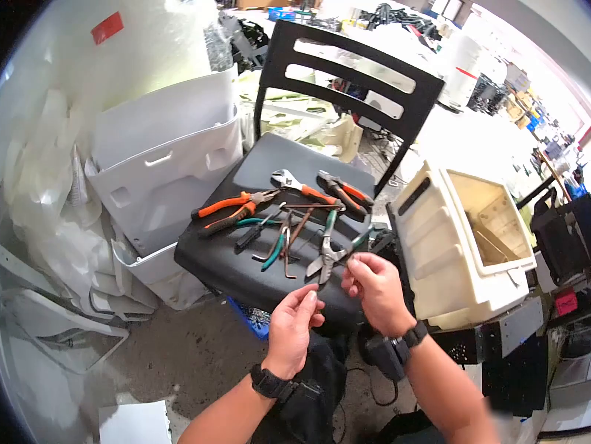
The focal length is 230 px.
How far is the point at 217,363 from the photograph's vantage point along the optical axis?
69.9 cm

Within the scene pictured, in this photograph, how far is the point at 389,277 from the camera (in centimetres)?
28.8

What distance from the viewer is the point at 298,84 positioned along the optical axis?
46.4 centimetres

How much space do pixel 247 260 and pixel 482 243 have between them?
2.073 ft

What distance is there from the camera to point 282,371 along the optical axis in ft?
0.825

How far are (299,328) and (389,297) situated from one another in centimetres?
12.4

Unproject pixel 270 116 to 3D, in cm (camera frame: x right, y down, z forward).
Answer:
(-10.8, -43.3, 87.0)

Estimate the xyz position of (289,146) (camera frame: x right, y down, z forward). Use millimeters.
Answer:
(-19, -204, 593)

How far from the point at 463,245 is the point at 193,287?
0.796 metres

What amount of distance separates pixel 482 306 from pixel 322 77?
159.2 centimetres

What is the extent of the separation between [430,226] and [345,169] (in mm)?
262

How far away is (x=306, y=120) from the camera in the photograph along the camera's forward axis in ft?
2.710

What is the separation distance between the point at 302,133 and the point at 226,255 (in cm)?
60.3

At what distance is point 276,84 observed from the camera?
1.468ft

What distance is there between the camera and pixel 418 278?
47.4 cm

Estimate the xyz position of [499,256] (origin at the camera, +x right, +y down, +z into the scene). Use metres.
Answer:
(0.552, 0.087, 0.432)

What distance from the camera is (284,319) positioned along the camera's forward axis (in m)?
0.290

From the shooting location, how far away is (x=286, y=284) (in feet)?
1.379
